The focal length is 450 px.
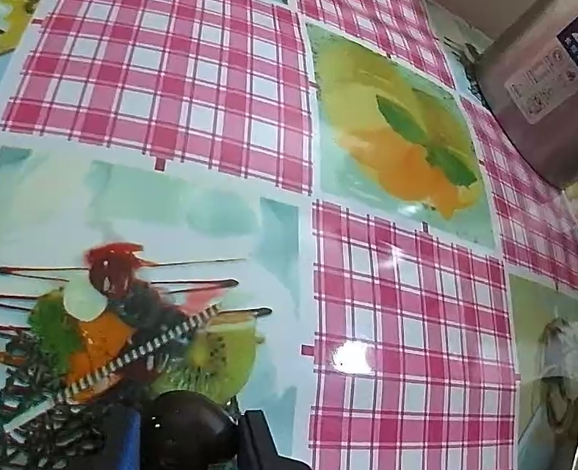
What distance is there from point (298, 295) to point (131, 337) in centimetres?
6.2

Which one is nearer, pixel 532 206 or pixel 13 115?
pixel 13 115

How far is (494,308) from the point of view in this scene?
214 mm

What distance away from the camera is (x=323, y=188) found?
18.7 cm

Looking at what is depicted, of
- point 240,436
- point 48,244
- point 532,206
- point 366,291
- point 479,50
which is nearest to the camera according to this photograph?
point 240,436

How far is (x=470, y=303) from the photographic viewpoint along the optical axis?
8.09 inches

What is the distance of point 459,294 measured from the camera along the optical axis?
204 mm

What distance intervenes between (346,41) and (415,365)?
0.179 m

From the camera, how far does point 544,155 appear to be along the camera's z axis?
0.295m

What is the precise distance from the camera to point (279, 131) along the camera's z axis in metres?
0.189

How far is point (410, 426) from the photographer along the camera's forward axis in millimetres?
163

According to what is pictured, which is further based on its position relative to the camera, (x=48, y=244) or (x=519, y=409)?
(x=519, y=409)

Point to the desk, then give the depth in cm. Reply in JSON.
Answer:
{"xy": [177, 80], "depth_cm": 17.6}

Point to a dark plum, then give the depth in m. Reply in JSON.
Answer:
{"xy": [188, 440], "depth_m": 0.107}

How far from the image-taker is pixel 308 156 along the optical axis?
19.0cm

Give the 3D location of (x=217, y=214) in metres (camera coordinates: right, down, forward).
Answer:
(-0.025, -0.007, 0.160)

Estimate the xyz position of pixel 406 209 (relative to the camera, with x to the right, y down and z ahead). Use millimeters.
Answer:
(55, -13, 207)

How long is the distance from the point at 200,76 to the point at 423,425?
0.170 metres

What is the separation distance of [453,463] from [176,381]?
0.125 meters
